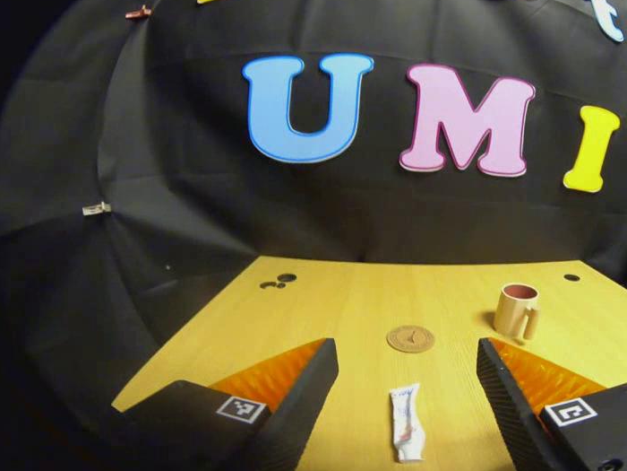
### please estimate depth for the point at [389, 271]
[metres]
I'd estimate 0.761 metres.

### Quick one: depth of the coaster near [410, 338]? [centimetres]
Maybe 47.8 centimetres.

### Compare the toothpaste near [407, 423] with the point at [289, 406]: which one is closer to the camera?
the point at [289, 406]

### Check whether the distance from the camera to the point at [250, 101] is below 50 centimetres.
no

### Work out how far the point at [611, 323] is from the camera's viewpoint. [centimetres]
The camera is 34.2 centimetres from the point at [611, 323].

